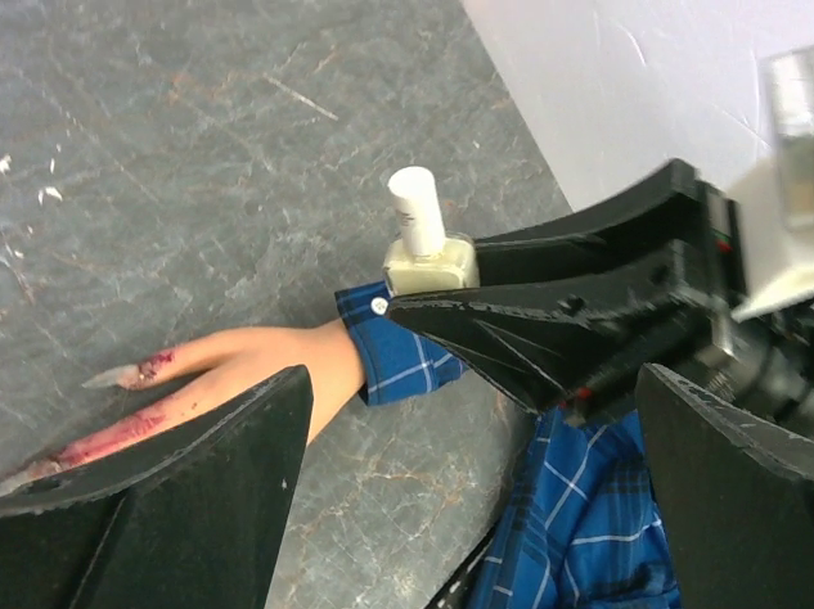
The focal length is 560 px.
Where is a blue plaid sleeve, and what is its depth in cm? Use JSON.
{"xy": [576, 558], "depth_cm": 46.0}
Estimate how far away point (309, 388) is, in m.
0.149
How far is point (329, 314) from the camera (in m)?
0.408
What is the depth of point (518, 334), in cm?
21.1
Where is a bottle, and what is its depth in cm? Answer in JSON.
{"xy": [430, 264], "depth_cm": 21.2}
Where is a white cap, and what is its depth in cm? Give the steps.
Position in the image: (410, 185)
Opposite edges: (406, 167), (431, 255)
Size in the image = √((431 − 406)² + (255 − 167)²) = 91 px
Real size ≈ 3.3 cm
Distance from the camera = focal length × real size / size in the image = 560 × 3.3 / 91 = 20.3 cm
